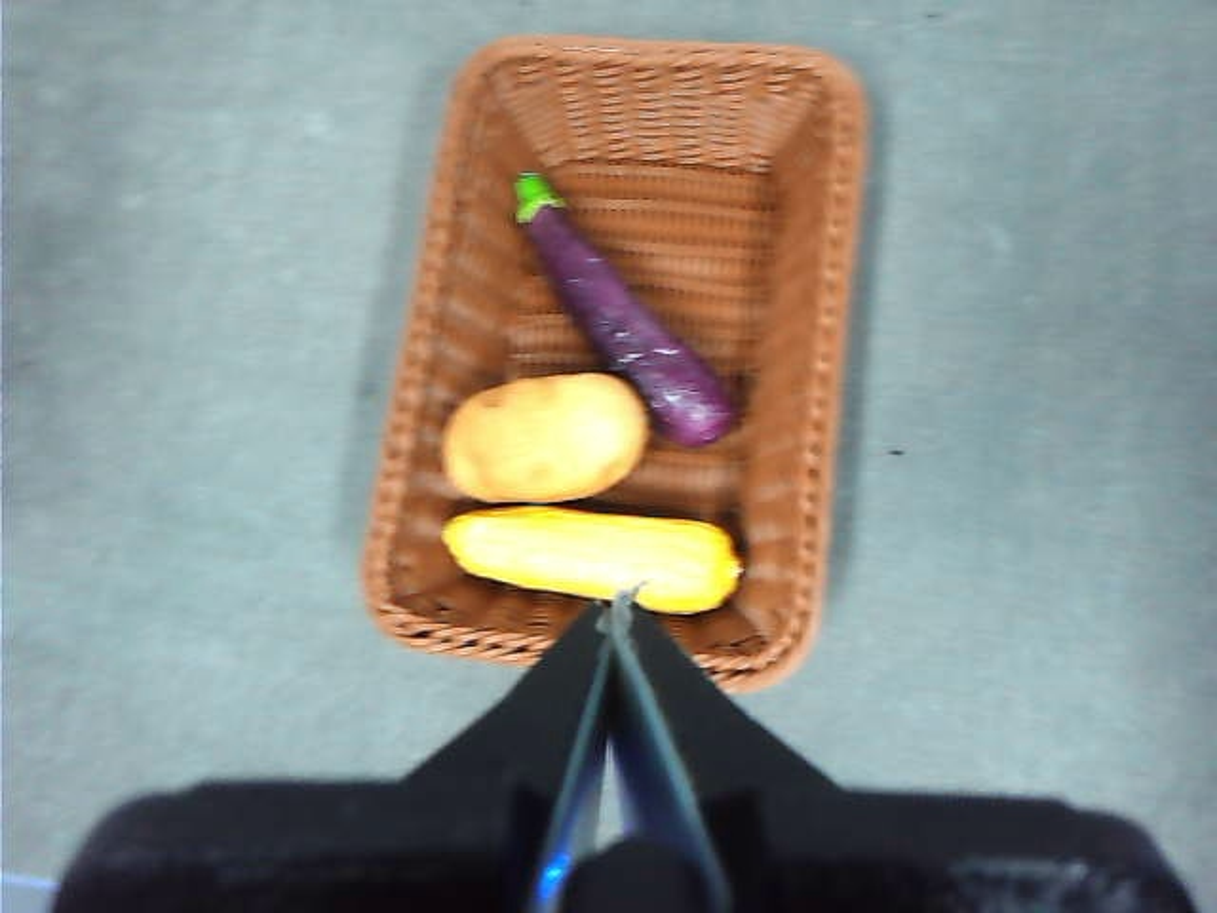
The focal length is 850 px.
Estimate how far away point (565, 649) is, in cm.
10.8
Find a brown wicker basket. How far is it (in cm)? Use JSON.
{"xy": [573, 115], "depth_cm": 43.6}
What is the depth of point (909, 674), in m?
0.407
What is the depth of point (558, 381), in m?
0.376
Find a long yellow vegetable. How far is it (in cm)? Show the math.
Pixel: (592, 556)
Edge pixels: (444, 543), (741, 573)
Apparent span = sqrt((741 - 444)^2 + (573 - 543)^2) = 299 px
True span ≈ 13.6 cm
Distance from the camera = focal length * true span / apparent span = 850 * 13.6 / 299 = 38.7 cm
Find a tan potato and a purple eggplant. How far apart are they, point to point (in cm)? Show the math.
Tan potato: at (546, 438), depth ≈ 36.7 cm
Purple eggplant: at (618, 324), depth ≈ 39.4 cm
Difference in the image plane ≈ 6.1 cm
Depth difference = 39.4 - 36.7 = 2.7 cm
Total distance = sqrt(difference in the image plane^2 + depth difference^2) = sqrt(6.1^2 + 2.7^2) = 6.7 cm
